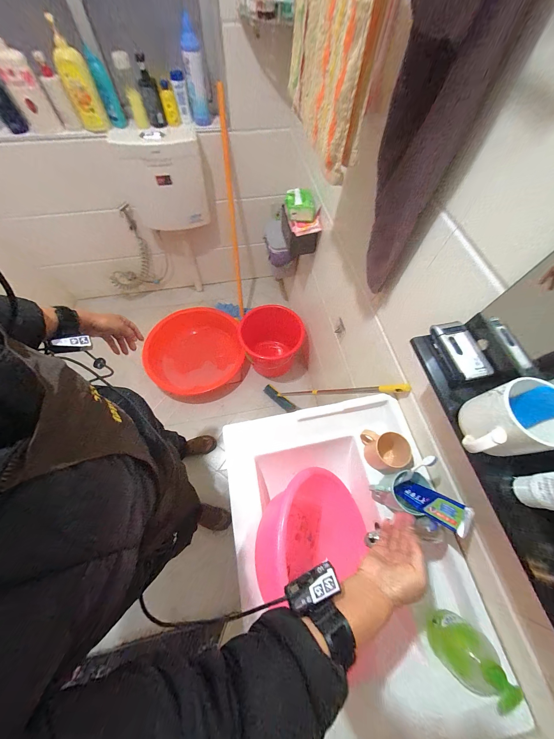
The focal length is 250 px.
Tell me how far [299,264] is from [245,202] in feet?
1.529

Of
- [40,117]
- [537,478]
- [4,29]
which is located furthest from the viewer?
[40,117]

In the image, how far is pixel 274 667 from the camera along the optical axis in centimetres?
26.7

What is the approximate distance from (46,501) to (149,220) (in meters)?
1.534

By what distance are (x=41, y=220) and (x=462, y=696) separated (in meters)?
2.194

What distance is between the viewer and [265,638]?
288 mm

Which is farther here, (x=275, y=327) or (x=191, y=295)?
(x=191, y=295)

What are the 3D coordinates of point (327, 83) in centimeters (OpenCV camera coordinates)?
(7.9, -44.5, 38.8)

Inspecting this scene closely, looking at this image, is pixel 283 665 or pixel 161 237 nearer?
pixel 283 665

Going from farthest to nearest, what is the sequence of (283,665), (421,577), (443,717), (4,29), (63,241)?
(63,241)
(4,29)
(443,717)
(421,577)
(283,665)

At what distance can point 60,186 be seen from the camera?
3.823 ft

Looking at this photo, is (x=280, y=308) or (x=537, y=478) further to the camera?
(x=280, y=308)

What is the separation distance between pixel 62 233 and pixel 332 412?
169.4 centimetres

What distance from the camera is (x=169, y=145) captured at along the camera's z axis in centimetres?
103.4

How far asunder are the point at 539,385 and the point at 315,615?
15.56 inches

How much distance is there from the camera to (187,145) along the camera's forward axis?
3.431ft

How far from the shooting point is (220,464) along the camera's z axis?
1.355m

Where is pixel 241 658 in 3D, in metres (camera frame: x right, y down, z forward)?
(-0.039, 0.318, 0.273)

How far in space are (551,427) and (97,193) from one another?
69.15 inches

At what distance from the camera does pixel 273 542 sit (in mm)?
531

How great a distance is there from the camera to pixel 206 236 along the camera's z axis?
1474 millimetres

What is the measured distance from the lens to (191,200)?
1216mm

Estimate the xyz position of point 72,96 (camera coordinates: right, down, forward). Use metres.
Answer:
(-0.753, -1.007, 0.916)
